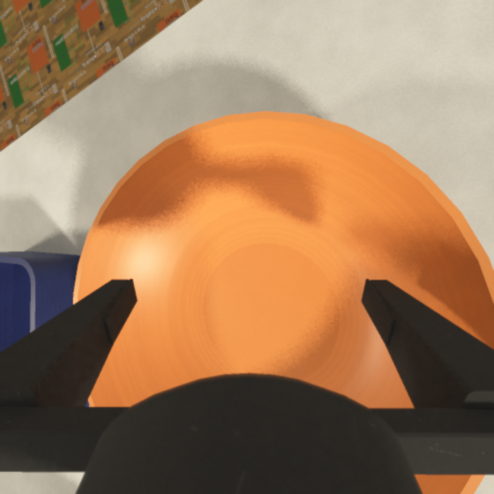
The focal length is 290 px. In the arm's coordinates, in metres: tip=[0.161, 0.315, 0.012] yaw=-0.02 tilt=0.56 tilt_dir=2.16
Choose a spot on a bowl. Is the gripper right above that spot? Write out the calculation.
Bowl: at (278, 261)
Where the gripper would land: (280, 275)
Error right in the picture ~ -0.001 m
Error up in the picture ~ 0.008 m
Picture right, in the arm's axes = (cos(yaw), sin(yaw)) = (cos(-0.02), sin(-0.02)) = (1.000, -0.020)
Picture up, in the arm's axes = (-sin(yaw), cos(yaw)) = (0.020, 1.000)
Move = error right * picture right + error up * picture up = -0.001 * (1.000, -0.020) + 0.008 * (0.020, 1.000) = (-0.001, 0.008) m
New position = tip + move = (0.161, 0.315) + (-0.001, 0.008) = (0.160, 0.323) m
Distance to move = sqrt((-0.001)**2 + 0.008**2) = 0.008 m
Lined up (within 0.02 m)? 0.008 < 0.02, so yes
